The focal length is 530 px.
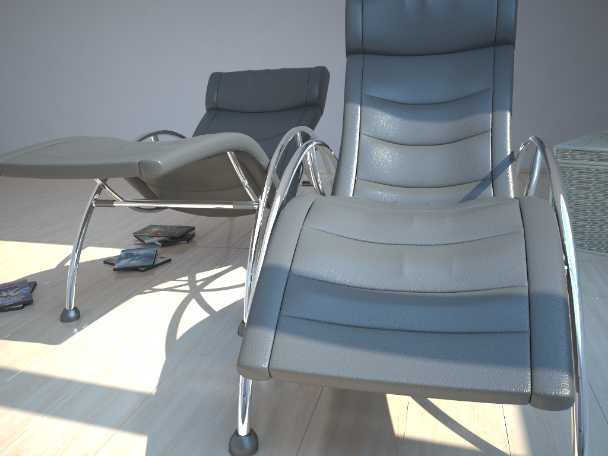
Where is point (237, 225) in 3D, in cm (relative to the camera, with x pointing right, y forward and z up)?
(-43, 337, 1)

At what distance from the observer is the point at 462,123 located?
2118 mm

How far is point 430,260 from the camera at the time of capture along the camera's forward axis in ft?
4.01

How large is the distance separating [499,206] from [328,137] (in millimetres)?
3705

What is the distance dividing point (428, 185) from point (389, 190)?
0.52 feet

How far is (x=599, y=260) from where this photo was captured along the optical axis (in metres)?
2.45

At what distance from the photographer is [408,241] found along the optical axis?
1.30 m

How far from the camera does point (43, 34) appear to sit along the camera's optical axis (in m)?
5.41

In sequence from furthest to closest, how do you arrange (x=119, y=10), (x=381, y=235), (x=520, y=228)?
(x=119, y=10), (x=381, y=235), (x=520, y=228)

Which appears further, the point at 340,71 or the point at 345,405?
the point at 340,71

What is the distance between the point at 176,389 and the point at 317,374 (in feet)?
2.43

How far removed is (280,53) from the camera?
4852mm

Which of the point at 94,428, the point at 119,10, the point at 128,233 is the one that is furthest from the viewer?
the point at 119,10

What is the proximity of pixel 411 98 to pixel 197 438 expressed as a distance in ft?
5.20

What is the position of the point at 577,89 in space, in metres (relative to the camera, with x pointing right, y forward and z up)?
(2.25, 4.33, 1.13)

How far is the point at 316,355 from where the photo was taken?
40.9 inches

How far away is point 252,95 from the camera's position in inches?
124

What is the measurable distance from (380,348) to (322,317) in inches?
5.7

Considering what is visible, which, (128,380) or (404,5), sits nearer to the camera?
(128,380)

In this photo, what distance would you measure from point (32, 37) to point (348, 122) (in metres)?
4.67

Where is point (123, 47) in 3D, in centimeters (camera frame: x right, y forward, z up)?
(-179, 523, 179)

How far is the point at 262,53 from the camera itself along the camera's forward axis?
16.1 feet

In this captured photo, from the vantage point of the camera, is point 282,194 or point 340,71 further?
point 340,71
